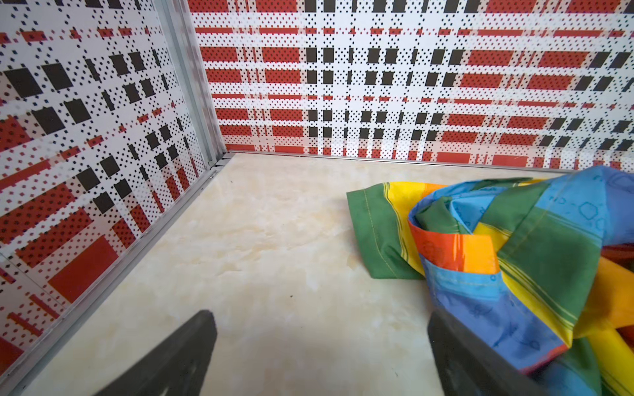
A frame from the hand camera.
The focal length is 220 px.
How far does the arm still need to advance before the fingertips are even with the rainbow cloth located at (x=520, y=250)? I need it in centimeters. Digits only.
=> 7.7
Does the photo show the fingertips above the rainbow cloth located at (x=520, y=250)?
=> no
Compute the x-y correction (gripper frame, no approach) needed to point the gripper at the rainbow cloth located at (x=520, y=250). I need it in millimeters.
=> right by 162; down by 29
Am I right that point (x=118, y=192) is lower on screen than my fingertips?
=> no
